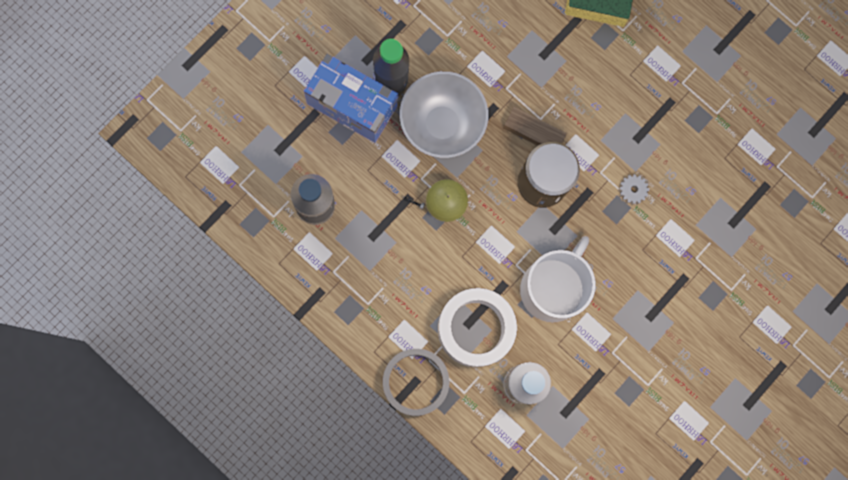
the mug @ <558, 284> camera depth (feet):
5.3
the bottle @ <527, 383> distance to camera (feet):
4.8
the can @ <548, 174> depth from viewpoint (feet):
5.0
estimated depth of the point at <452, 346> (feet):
5.1
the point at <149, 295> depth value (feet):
8.1
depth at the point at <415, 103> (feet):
5.3
